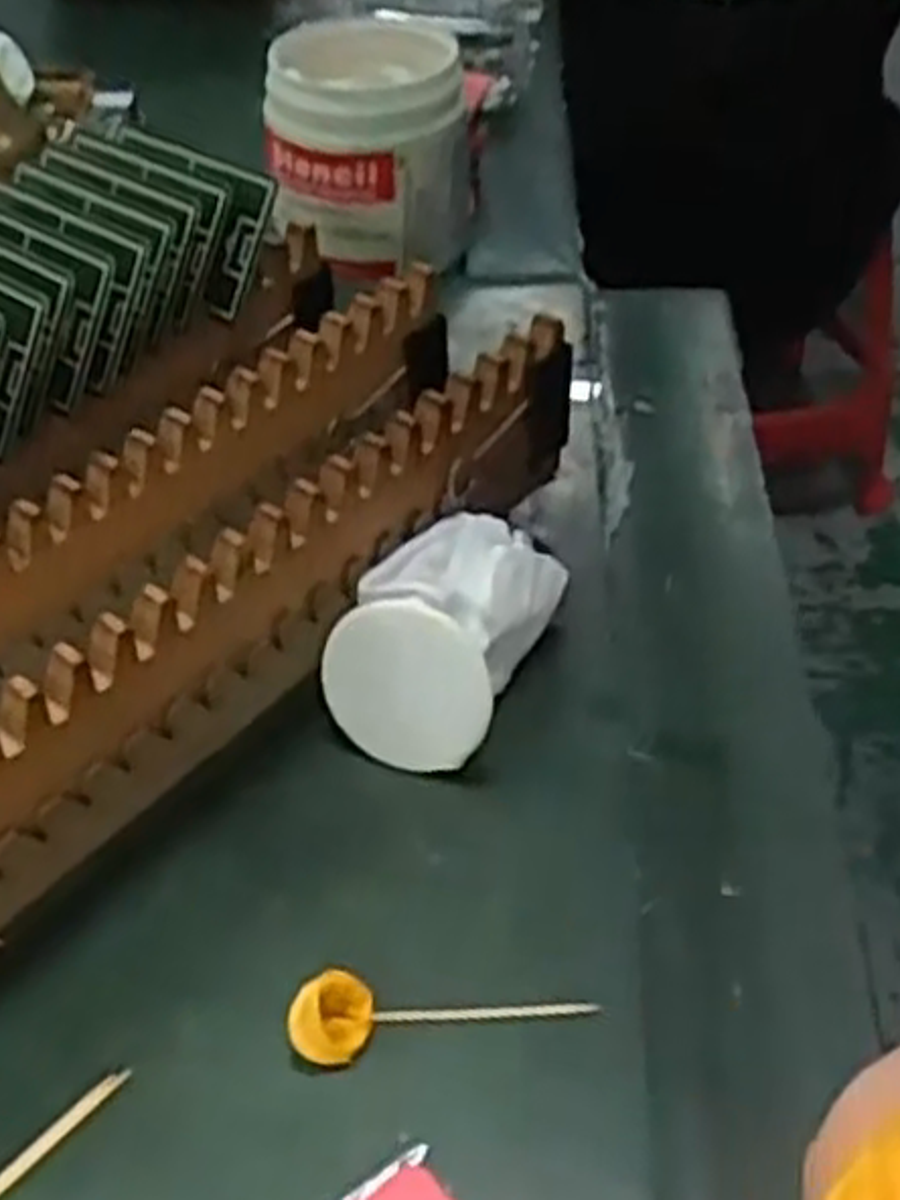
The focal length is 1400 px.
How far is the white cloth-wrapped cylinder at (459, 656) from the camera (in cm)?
42.4
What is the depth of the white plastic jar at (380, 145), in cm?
65.9
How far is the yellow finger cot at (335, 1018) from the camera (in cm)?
34.3
